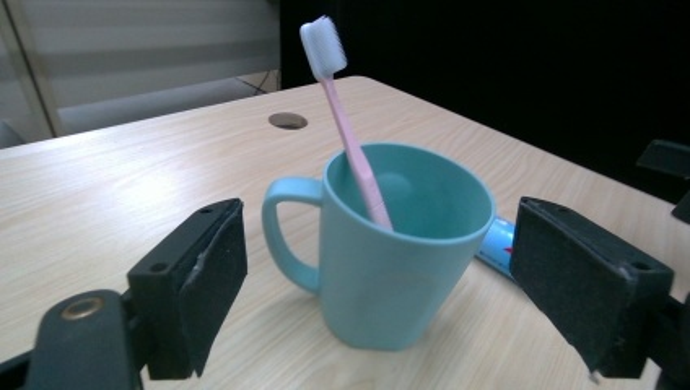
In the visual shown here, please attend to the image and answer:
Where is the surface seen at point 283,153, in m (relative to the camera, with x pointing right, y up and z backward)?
(-0.066, 0.045, -0.379)

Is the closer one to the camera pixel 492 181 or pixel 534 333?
pixel 534 333

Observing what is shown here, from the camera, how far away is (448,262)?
0.16 m

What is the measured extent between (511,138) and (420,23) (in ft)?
1.94

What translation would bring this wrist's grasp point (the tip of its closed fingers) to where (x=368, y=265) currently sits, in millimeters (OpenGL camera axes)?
(1, -24, -45)

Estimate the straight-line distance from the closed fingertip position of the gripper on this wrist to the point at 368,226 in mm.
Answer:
33

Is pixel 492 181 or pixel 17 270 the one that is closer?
pixel 17 270

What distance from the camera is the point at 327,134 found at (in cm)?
43.4

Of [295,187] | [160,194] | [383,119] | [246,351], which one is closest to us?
[295,187]

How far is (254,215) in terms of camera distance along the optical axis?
0.29 meters

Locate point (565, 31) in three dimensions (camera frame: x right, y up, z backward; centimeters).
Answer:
(46.3, 34.5, -73.6)

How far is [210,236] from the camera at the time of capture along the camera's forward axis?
6.5cm

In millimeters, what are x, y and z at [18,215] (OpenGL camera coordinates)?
(-234, -14, -252)

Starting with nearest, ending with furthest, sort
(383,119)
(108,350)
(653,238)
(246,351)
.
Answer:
1. (108,350)
2. (246,351)
3. (653,238)
4. (383,119)

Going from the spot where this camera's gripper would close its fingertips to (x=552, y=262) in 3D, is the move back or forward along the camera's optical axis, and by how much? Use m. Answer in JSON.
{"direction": "back", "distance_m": 0.030}

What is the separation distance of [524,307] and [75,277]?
0.30m

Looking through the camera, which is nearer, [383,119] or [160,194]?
[160,194]

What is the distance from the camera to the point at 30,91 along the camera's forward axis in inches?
42.55

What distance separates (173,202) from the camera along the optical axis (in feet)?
0.95

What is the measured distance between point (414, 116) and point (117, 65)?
120.2 centimetres

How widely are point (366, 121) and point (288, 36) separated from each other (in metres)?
0.94

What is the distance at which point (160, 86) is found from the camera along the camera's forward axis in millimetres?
1391

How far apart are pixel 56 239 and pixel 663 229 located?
55.1 centimetres

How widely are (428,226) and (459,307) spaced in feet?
0.22

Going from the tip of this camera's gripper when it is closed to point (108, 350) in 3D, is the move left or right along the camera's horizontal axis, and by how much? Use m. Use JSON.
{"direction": "left", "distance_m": 0.038}

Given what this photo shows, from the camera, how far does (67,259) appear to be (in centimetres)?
22.8

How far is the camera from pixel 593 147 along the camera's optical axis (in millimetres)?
772
